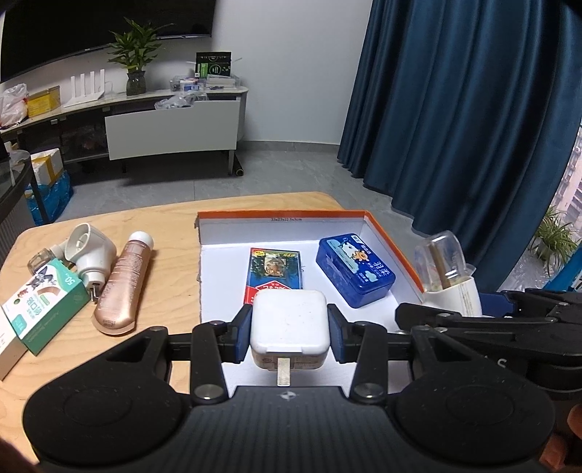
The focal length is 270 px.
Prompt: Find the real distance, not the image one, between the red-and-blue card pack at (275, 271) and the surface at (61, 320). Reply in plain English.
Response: I get 9.5 inches.

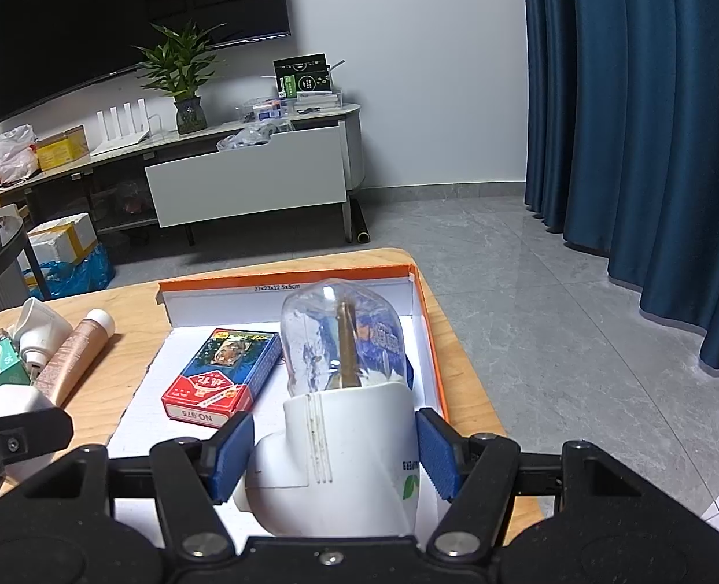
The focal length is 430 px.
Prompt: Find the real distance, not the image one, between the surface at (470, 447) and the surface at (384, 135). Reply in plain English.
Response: I get 64.6 inches.

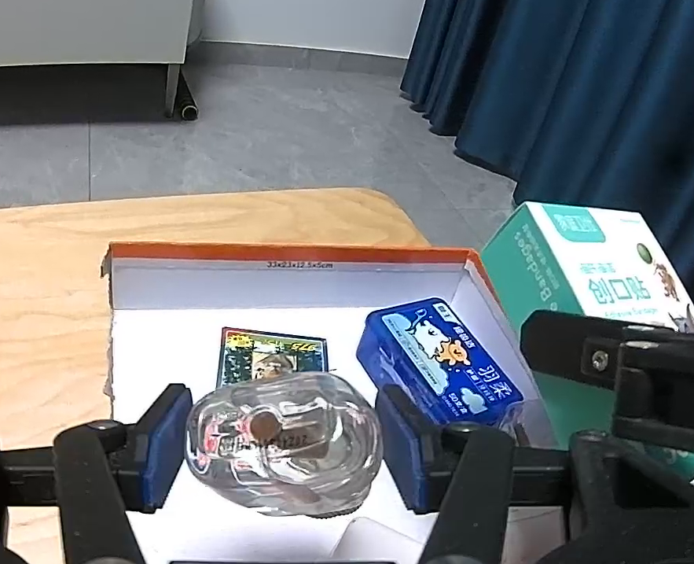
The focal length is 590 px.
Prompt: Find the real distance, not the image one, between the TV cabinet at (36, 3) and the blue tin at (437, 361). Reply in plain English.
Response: I get 40.3 inches.

